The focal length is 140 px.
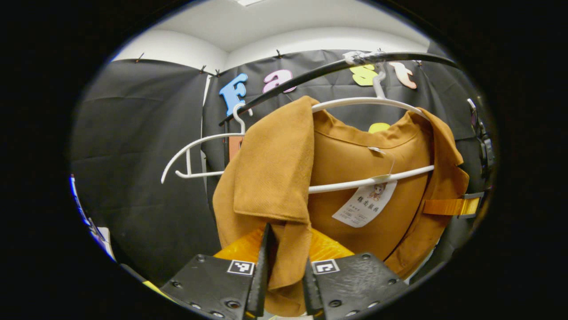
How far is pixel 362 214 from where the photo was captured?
0.439 feet

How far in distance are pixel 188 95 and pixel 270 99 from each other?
1.896ft

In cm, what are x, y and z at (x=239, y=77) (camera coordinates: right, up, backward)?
(-30.9, 68.3, -79.0)

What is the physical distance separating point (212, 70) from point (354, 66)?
4.120ft

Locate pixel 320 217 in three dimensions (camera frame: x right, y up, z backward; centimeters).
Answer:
(4.1, -6.8, -14.5)

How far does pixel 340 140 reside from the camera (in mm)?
135

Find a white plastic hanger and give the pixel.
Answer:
(368, 181)

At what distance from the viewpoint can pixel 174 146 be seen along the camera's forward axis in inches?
25.13

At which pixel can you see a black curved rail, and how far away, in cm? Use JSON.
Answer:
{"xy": [310, 75], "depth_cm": 16.9}

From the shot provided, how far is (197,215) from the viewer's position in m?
0.697

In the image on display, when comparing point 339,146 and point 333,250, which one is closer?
point 333,250

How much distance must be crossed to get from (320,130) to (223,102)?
94.7 cm

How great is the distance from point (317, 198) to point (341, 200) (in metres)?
0.027

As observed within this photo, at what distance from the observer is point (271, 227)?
11.1 cm

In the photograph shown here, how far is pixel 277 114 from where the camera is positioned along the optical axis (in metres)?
0.118

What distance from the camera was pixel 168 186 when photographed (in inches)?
23.33

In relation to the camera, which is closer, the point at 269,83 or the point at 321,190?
the point at 321,190

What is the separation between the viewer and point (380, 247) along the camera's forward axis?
0.129 metres

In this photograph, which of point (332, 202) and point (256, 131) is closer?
point (256, 131)
